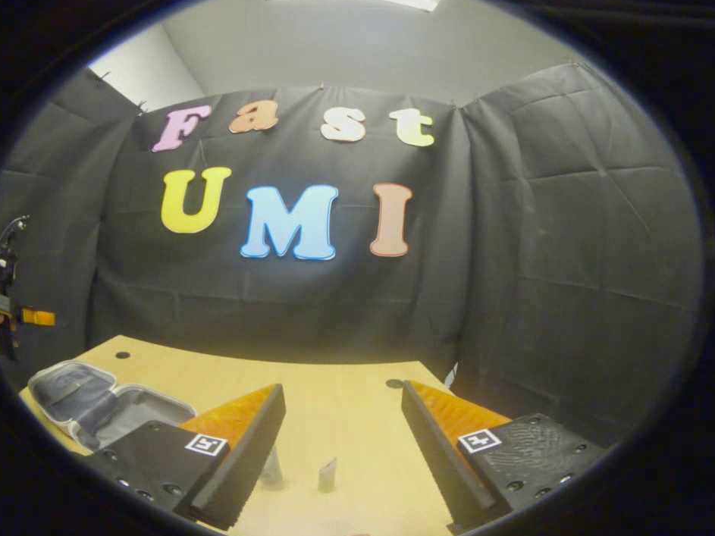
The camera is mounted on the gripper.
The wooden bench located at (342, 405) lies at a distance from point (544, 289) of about 27.2 inches.
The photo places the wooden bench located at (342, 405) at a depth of 19.1 inches.
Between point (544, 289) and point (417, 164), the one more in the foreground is point (544, 289).
